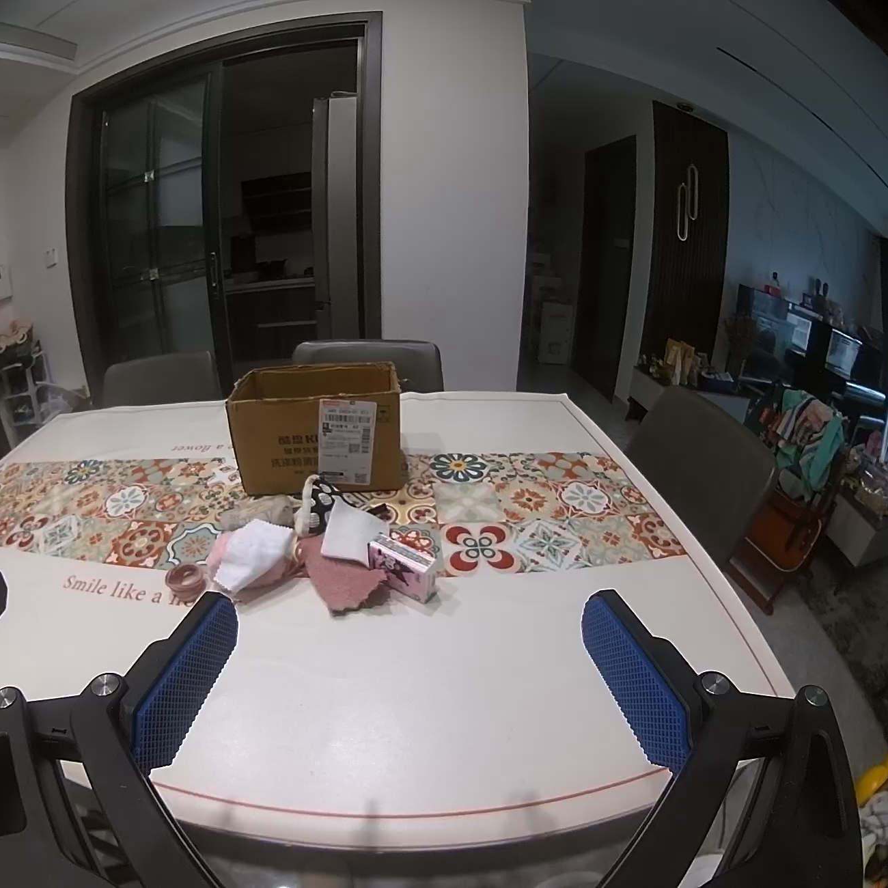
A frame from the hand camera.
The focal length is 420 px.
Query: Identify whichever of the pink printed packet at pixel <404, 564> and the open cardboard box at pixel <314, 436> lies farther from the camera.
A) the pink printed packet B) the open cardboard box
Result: B
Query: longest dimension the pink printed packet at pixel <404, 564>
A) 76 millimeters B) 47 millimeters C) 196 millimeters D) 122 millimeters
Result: A
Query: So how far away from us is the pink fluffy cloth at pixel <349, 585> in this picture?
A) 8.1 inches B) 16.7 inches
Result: B
